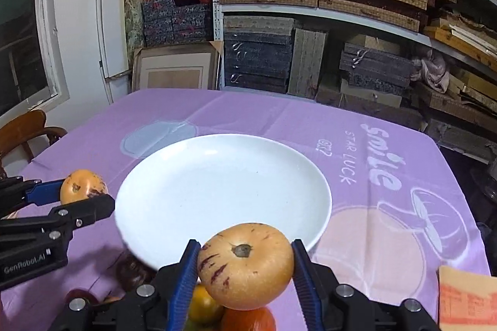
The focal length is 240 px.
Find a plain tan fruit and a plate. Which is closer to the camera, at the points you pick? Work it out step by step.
Plain tan fruit: pixel (244, 266), depth ≈ 9.8 cm
Plate: pixel (200, 186), depth ≈ 32.4 cm
Comparison: 9.8 < 32.4
Answer: plain tan fruit
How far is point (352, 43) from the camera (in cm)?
100.2
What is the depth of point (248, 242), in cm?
11.0
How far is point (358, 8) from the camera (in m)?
0.800
